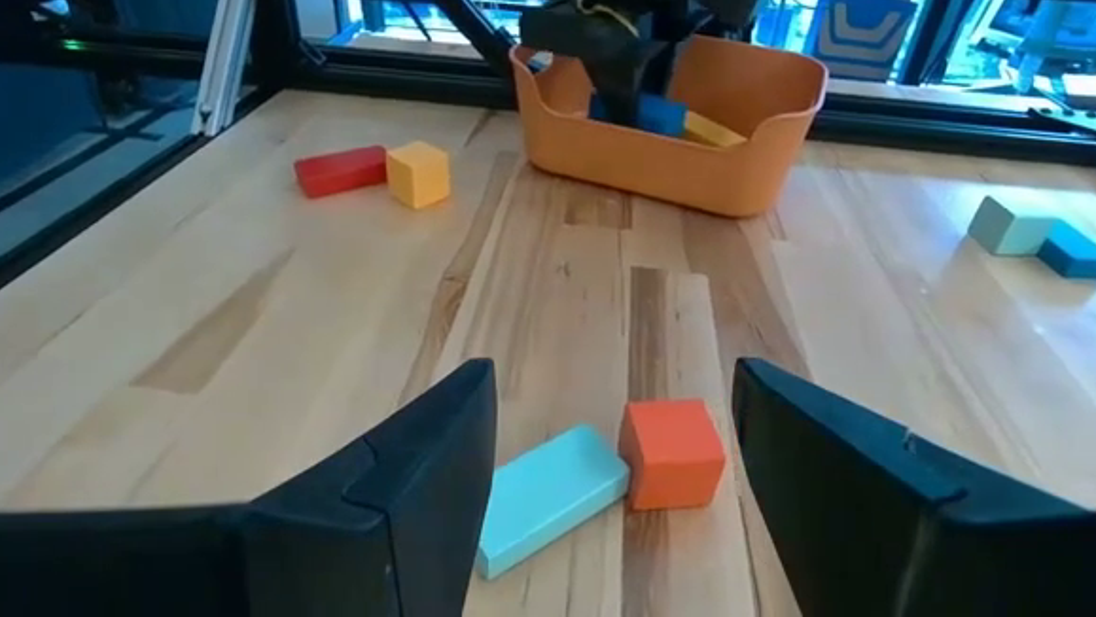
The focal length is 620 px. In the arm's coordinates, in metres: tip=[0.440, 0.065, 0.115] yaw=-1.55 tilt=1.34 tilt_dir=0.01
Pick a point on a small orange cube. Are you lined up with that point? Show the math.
Small orange cube: pixel (672, 449)
Spot straight below the gripper: below the picture
Error right in the picture ≈ 0.033 m
Error up in the picture ≈ 0.065 m
Picture right, in the arm's axes = (cos(yaw), sin(yaw)) = (cos(-1.55), sin(-1.55)) = (0.021, -1.000)
Picture up, in the arm's axes = (-sin(yaw), cos(yaw)) = (1.000, 0.021)
Move = error right × picture right + error up × picture up = 0.033 × (0.021, -1.000) + 0.065 × (1.000, 0.021) = (0.066, -0.032) m
New position = tip + move = (0.440, 0.065) + (0.066, -0.032) = (0.506, 0.033) m
Length of the move = √(0.066² + (-0.032)²) = 0.073 m
Lined up (within 0.02 m)? 0.073 ≥ 0.02, so no
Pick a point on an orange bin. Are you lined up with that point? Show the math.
Orange bin: pixel (752, 86)
Spot straight below the gripper: below the picture
Error right in the picture ≈ 0.135 m
Error up in the picture ≈ 0.393 m
Picture right, in the arm's axes = (cos(yaw), sin(yaw)) = (cos(-1.55), sin(-1.55)) = (0.021, -1.000)
Picture up, in the arm's axes = (-sin(yaw), cos(yaw)) = (1.000, 0.021)
Move = error right × picture right + error up × picture up = 0.135 × (0.021, -1.000) + 0.393 × (1.000, 0.021) = (0.396, -0.127) m
New position = tip + move = (0.440, 0.065) + (0.396, -0.127) = (0.836, -0.062) m
Length of the move = √(0.396² + (-0.127)²) = 0.416 m
Lined up (within 0.02 m)? 0.416 ≥ 0.02, so no
